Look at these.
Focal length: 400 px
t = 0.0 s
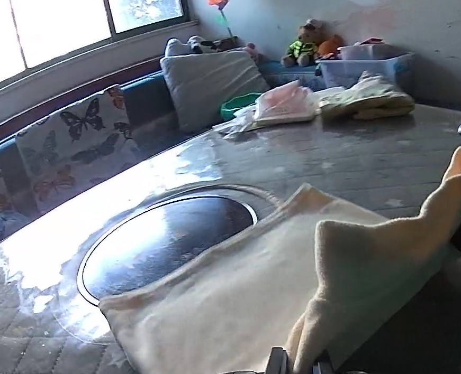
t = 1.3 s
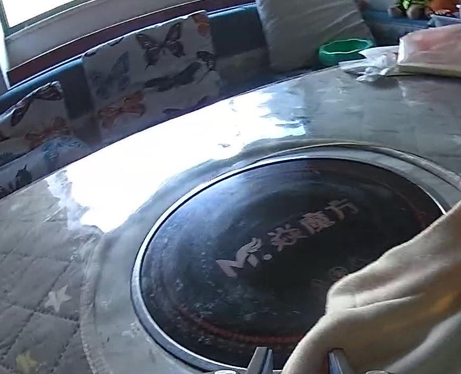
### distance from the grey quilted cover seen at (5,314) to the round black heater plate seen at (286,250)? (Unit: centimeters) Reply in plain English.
Close to 23.6 centimeters.

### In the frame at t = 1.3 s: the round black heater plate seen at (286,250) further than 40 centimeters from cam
No.

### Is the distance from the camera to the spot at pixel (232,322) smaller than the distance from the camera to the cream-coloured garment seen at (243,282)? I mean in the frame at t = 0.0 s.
Yes.

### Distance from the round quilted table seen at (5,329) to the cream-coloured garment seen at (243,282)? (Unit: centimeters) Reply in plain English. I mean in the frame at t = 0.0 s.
Around 30.4 centimeters, point to point.

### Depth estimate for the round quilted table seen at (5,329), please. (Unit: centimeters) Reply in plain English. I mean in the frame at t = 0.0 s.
Maybe 39.8 centimeters.

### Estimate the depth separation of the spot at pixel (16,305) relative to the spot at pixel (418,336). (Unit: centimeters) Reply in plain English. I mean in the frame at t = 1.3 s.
by 13.5 centimeters

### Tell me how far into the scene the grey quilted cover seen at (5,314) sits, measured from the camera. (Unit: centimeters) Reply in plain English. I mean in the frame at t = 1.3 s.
27.8 centimeters.

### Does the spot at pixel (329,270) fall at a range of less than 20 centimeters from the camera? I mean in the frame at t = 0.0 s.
Yes.

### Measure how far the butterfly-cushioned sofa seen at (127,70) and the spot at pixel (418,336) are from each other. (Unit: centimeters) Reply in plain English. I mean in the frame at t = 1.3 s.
Just about 171.3 centimeters.

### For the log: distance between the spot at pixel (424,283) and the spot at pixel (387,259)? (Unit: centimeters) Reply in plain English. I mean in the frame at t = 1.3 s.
Somewhere around 2.2 centimeters.

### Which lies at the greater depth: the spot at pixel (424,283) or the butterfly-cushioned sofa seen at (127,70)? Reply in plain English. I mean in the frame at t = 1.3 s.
That's the butterfly-cushioned sofa seen at (127,70).

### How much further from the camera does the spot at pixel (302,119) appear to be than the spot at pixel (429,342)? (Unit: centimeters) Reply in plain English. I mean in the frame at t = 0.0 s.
My estimate is 53.8 centimeters.

